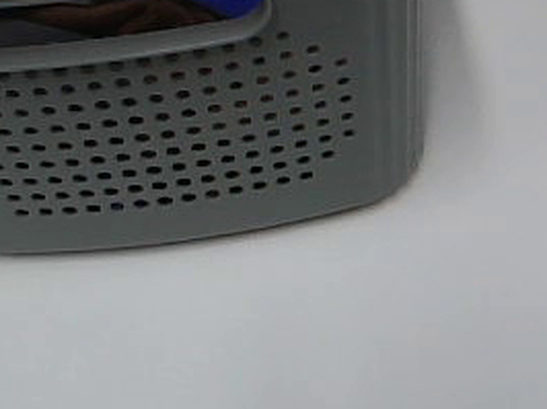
i need the depth for the basket at (179, 134)
A rough figure will do.
=> 41cm
i need the depth for pixel (184, 48)
A rough figure will do.
=> 37cm
i need the depth for pixel (307, 278)
A rough figure will do.
=> 45cm
i need the depth for pixel (527, 60)
A rough figure will do.
=> 52cm
i need the depth for pixel (416, 323)
A rough figure will do.
=> 42cm
